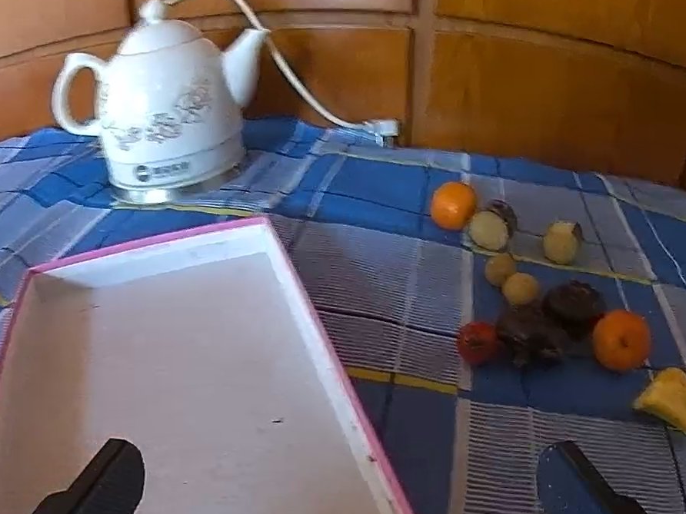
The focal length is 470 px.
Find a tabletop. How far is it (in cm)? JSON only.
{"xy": [420, 459], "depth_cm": 21.9}
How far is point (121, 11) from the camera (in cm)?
51.2
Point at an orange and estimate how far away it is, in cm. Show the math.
Position in the image: (453, 203)
Edges: (429, 206), (477, 206)
Apparent size = 477 − 429 = 48 px
Physical size ≈ 4.0 cm
Distance from the camera = focal length × physical size ÷ apparent size = 470 × 4.0 ÷ 48 = 39.2 cm
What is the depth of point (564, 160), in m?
0.541
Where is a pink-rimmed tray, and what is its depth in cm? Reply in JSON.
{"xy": [34, 274], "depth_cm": 29.5}
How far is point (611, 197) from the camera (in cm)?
45.8
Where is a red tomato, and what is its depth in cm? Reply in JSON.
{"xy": [477, 343], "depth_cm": 26.1}
